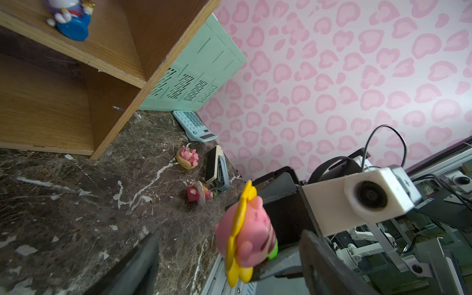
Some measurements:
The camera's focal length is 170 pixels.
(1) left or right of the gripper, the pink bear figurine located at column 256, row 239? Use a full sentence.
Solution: With the gripper as reference, the pink bear figurine located at column 256, row 239 sits to the right.
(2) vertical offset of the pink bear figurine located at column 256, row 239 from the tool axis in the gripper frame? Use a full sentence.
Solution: In the gripper's frame, the pink bear figurine located at column 256, row 239 sits relative to its pointing line, up or down, at 3 mm up.
